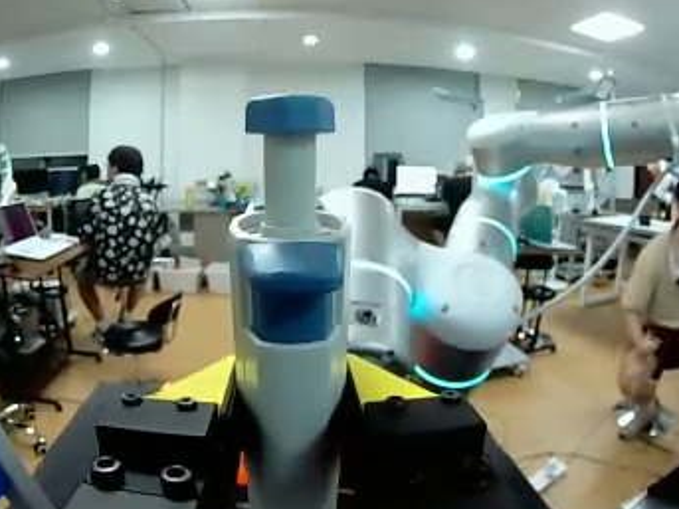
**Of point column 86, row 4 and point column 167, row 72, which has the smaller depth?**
Point column 86, row 4

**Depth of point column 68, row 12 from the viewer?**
About 274 centimetres

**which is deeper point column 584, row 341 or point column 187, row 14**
Point column 187, row 14

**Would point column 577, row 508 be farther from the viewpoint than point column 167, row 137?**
No

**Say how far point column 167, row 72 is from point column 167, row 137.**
About 87 centimetres

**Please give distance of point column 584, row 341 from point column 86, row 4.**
About 488 centimetres

